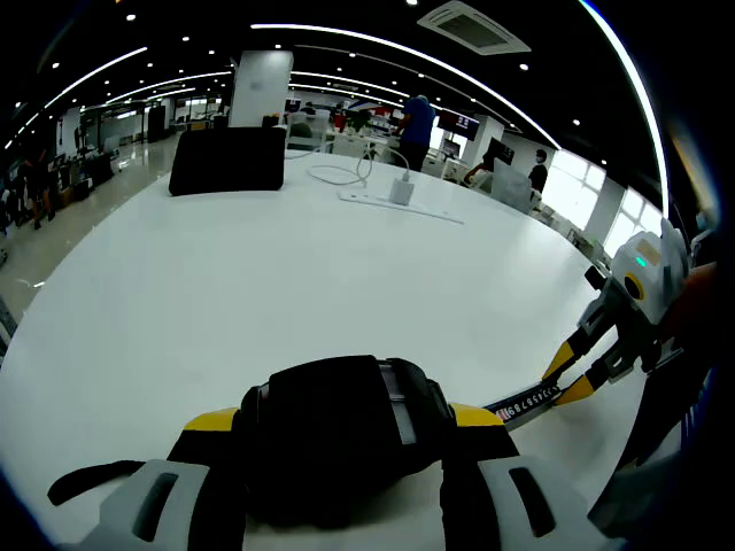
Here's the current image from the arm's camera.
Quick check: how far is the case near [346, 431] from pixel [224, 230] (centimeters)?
Roughly 30.3 centimeters.
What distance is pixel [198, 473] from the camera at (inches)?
Roughly 1.8 inches.
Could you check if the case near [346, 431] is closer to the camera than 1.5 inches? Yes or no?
No.
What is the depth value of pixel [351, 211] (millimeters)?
Roughly 405 millimeters.
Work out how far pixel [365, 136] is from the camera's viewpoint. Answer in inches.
Roughly 125.3 inches.
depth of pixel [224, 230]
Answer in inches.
Roughly 11.1 inches.
